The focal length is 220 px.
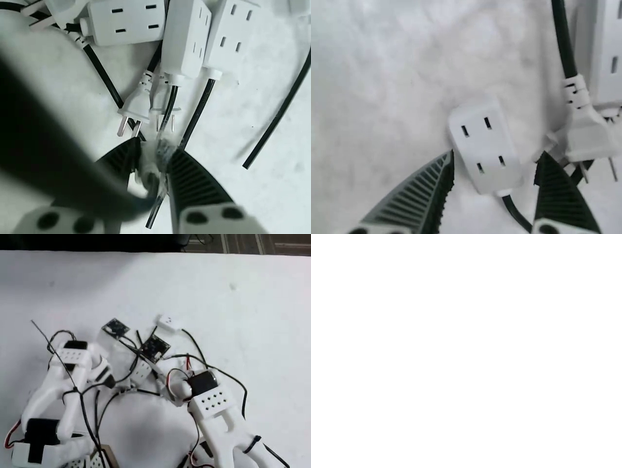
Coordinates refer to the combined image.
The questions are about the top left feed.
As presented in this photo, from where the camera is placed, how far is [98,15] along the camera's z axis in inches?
5.56

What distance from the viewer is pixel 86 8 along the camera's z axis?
0.472 ft

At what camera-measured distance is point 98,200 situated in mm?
85

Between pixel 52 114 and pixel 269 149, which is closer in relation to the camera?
pixel 52 114

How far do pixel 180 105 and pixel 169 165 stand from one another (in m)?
0.075

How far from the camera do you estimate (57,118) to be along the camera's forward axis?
170 millimetres

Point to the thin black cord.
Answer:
(167, 114)

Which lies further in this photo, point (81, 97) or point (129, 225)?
point (129, 225)

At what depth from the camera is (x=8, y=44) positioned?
0.157 m

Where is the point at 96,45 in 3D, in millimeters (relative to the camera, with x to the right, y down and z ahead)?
(-42, -50, 163)

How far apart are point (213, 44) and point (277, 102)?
0.272 feet

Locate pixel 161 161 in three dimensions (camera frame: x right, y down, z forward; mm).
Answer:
(4, 26, 117)

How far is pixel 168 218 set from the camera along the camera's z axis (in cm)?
19.7

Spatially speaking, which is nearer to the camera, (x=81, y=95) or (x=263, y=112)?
(x=81, y=95)

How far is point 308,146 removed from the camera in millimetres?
200

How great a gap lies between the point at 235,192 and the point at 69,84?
16.9 cm

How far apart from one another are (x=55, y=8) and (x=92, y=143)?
99 millimetres

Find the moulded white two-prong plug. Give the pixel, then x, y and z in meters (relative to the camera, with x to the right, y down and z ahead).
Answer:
(137, 104), at (-0.011, -0.007, 0.161)

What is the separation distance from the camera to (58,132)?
0.565 feet
